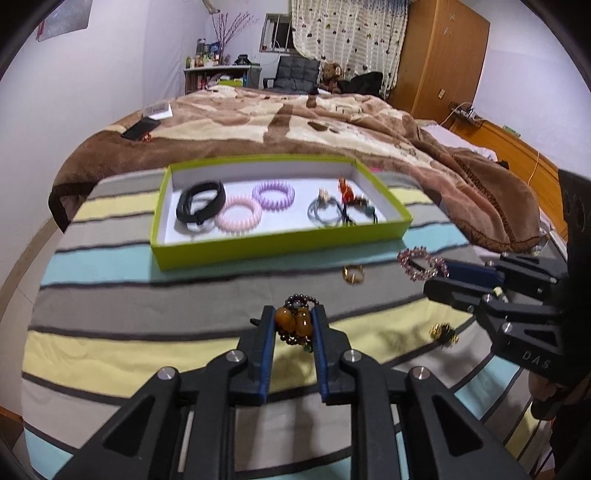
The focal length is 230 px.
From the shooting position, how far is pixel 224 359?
0.247 ft

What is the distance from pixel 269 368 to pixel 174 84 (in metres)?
2.51

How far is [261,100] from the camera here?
1019 mm

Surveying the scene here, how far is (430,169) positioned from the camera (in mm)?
671

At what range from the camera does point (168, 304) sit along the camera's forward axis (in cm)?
15.8

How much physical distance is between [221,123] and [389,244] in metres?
0.68

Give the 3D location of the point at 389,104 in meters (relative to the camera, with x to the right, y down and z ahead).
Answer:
(1.048, -1.609, 1.898)

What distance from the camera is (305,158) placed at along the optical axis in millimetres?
307

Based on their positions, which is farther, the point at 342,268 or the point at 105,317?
the point at 342,268

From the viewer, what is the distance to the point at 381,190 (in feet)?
0.95

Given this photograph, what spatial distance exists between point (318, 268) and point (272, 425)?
0.14m

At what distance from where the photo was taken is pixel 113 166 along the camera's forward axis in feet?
1.38

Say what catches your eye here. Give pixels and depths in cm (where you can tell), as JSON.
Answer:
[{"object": "striped bedspread", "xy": [111, 303], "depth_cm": 14.4}, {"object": "amber-beaded bracelet", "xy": [296, 321]}]

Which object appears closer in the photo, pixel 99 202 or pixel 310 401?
pixel 310 401

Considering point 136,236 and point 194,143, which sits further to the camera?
point 194,143

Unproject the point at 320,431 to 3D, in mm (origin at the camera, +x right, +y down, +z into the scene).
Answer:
(18, 113, 111)

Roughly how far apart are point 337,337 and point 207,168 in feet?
0.87

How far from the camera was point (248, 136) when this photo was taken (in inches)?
23.59
